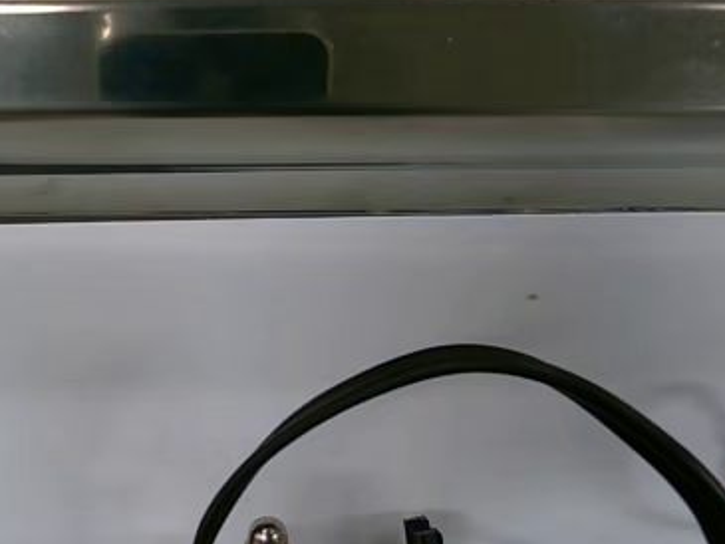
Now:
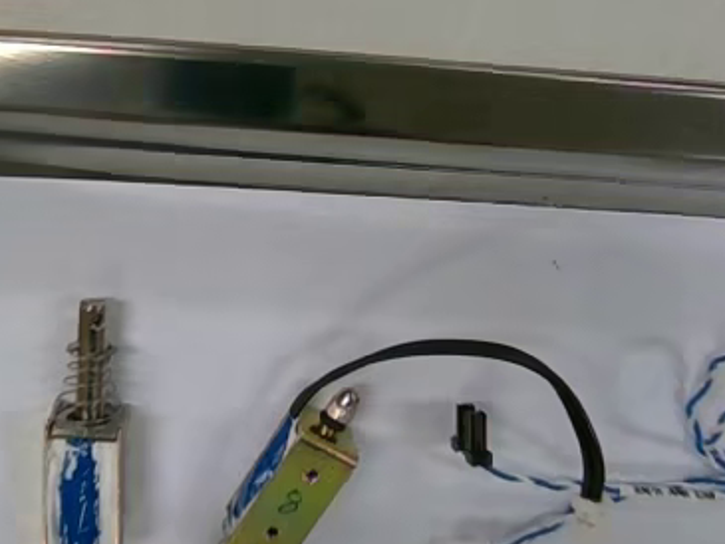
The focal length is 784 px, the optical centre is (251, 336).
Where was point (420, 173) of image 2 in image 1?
[314, 180]
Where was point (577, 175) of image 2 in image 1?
[546, 164]
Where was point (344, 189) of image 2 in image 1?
[211, 212]
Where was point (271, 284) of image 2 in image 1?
[123, 356]
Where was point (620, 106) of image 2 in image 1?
[598, 35]
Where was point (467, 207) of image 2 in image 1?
[395, 225]
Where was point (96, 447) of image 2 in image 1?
out of view
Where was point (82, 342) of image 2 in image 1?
out of view
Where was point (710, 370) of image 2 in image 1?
out of view
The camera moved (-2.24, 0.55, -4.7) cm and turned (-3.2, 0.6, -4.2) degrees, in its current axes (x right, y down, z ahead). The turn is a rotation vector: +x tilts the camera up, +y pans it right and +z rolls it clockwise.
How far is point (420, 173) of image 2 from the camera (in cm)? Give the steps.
Match in image 1: (314, 180)
Lens distortion: small
Corrected for the turn = (314, 180) rotated by (3.2, -0.6, 4.2) degrees = (319, 139)
Parallax in x = 319 - 420 = -101 px
Pixels from centre = 319 - 251 = 68 px
Depth = (focal length · move right - pixels from centre · move ahead) / parallax = (784 · (-2.24) - 68 · (-4.7)) / (-101) = (-1756.16 - (-319.6)) / (-101) = -1436.56 / (-101) = 14.2 cm
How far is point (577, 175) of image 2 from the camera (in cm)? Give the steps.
Match in image 1: (546, 164)
Lens distortion: small
Corrected for the turn = (546, 164) rotated by (3.2, -0.6, 4.2) degrees = (554, 140)
Parallax in y = 140 - 175 = -35 px
Pixels from centre = 140 - 336 = -196 px
Depth = (focal length · move down - pixels from centre · move ahead) / parallax = (784 · 0.55 - (-196) · (-4.7)) / (-35) = (431.2 - 921.2) / (-35) = -490 / (-35) = 14.0 cm
